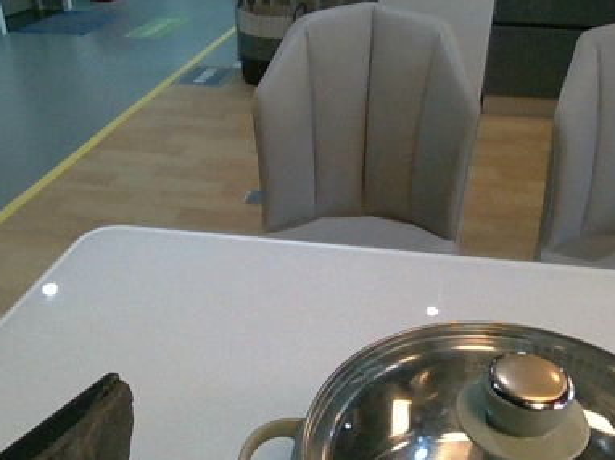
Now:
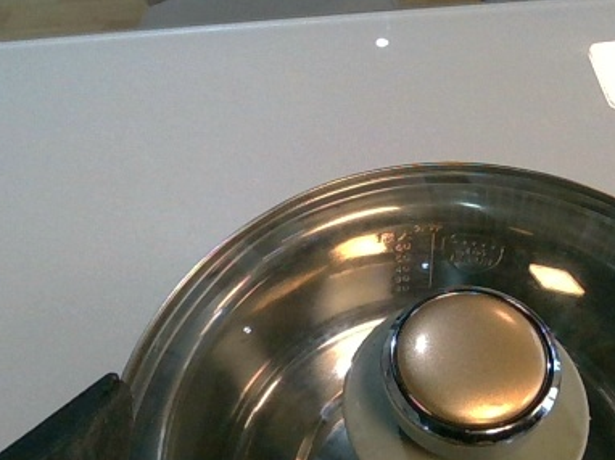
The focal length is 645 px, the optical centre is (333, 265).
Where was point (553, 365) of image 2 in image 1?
[570, 388]
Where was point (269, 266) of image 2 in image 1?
[407, 357]
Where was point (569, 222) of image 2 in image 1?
[586, 368]
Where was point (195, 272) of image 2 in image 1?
[359, 352]
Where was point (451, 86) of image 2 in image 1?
[510, 310]
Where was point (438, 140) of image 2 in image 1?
hidden
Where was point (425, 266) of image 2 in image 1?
hidden
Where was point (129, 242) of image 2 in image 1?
[266, 370]
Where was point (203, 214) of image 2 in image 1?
[322, 362]
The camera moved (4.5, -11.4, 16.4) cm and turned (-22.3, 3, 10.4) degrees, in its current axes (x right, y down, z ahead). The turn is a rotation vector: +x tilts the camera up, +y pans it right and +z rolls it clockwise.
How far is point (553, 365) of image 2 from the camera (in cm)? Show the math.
Match in image 1: (570, 388)
Lens distortion: small
Corrected for the turn = (570, 388) rotated by (22.3, -3, -10.4) degrees = (531, 93)
Disparity in y = 93 − 365 = -272 px
Pixels from centre = 93 − 265 = -172 px
Depth = (focal length × move down − pixels from centre × move ahead) / disparity = (645 × (-11.4) − (-172) × 16.4) / (-272) = (-7353 − (-2820.8)) / (-272) = -4532.2 / (-272) = 16.7 cm
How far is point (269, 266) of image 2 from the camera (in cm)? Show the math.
Match in image 1: (407, 357)
Lens distortion: small
Corrected for the turn = (407, 357) rotated by (22.3, -3, -10.4) degrees = (366, 91)
Disparity in y = 91 − 266 = -175 px
Pixels from centre = 91 − 265 = -174 px
Depth = (focal length × move down − pixels from centre × move ahead) / disparity = (645 × (-11.4) − (-174) × 16.4) / (-175) = (-7353 − (-2853.6)) / (-175) = -4499.4 / (-175) = 25.7 cm
